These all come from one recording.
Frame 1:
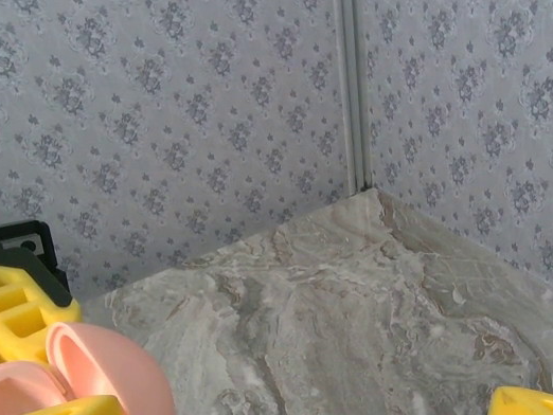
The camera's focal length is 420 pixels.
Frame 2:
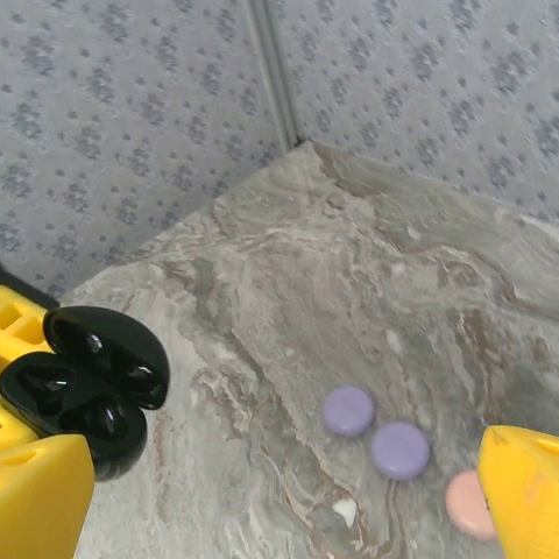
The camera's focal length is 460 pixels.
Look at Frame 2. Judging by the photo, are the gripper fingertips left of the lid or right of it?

right

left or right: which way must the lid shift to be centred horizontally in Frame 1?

right

